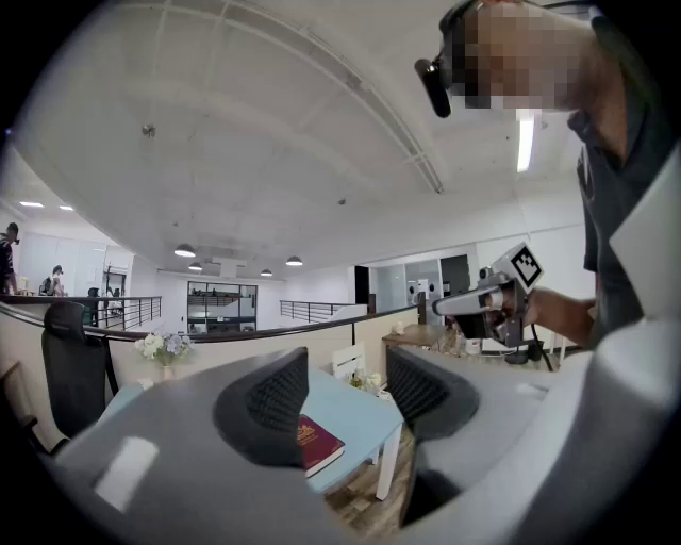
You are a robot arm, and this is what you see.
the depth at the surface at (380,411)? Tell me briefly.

0.54 m from the camera.

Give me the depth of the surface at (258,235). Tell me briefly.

I'd say 5.17 m.

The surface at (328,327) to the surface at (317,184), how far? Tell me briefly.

Estimated: 2.95 m.

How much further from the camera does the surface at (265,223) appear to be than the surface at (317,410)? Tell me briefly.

Looks like 3.96 m.

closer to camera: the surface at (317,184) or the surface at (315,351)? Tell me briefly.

It's the surface at (315,351).

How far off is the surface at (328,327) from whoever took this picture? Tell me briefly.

1.30 m from the camera.

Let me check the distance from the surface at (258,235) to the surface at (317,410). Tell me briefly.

Estimated: 5.70 m.

